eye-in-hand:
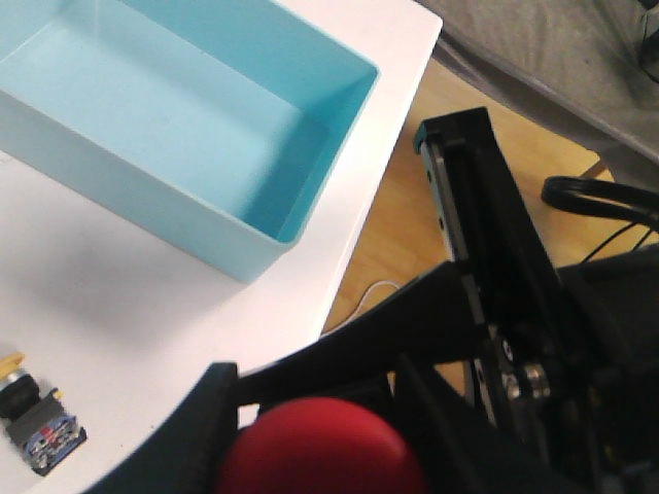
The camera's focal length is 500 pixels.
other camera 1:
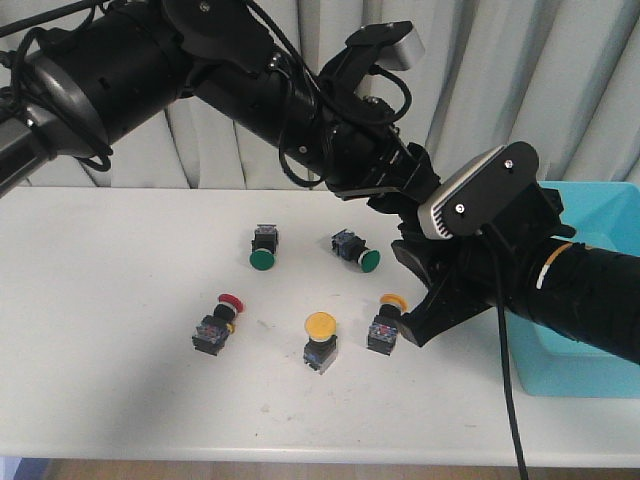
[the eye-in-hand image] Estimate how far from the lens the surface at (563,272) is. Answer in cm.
13.2
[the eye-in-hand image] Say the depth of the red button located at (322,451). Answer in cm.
8.0
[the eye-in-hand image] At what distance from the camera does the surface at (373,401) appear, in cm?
13.3
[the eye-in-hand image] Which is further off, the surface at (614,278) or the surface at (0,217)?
surface at (0,217)
